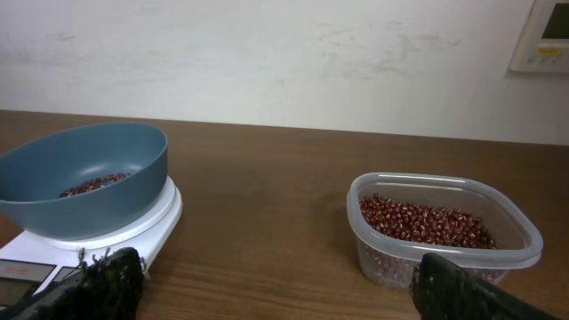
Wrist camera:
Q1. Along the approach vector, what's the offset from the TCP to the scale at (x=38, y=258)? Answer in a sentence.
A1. Measured along the approach axis, the fingertips are short of the scale at (x=38, y=258) by 0.142 metres.

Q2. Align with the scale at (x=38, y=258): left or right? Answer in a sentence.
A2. With respect to the fingers, the scale at (x=38, y=258) is located on the left.

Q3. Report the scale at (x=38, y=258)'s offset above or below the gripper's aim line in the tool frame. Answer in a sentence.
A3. The gripper's vertical error to the scale at (x=38, y=258), expressed in its own frame, is 0.135 metres down.

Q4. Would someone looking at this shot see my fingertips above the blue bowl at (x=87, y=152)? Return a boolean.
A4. False.

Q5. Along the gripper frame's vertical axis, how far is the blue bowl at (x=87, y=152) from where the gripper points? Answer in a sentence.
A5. For the arm to point straight at the blue bowl at (x=87, y=152), its up/down shift in the gripper frame is 0.073 metres down.

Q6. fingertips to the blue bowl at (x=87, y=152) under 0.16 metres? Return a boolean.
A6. False

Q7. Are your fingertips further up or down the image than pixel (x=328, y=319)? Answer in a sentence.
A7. The fingertips are further up in the image.

